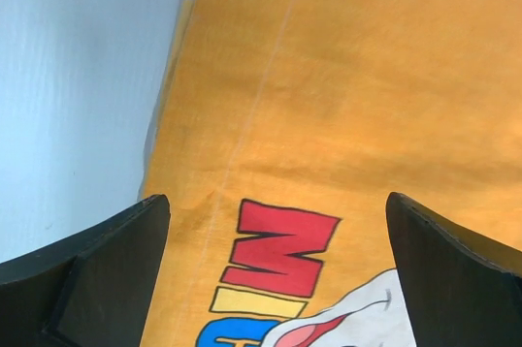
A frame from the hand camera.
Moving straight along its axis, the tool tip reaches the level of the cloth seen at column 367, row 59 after 10.3 cm.
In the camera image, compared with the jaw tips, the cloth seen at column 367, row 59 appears higher.
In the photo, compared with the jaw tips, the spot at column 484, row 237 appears lower.
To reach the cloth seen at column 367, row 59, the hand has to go right.
